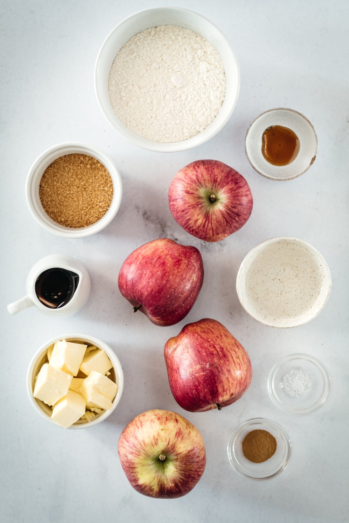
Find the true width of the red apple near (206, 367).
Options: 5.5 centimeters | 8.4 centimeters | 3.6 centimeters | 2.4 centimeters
8.4 centimeters
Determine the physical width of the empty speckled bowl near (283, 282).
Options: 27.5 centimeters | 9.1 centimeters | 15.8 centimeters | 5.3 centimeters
9.1 centimeters
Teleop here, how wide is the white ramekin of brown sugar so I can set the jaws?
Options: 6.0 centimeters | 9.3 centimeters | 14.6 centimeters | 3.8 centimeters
9.3 centimeters
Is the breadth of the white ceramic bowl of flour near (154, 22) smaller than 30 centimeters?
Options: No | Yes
Yes
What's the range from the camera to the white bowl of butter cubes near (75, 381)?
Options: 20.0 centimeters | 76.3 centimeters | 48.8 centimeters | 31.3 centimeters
48.8 centimeters
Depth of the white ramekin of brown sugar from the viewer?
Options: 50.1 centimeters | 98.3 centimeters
50.1 centimeters
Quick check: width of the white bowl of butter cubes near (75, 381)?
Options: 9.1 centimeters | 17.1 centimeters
9.1 centimeters
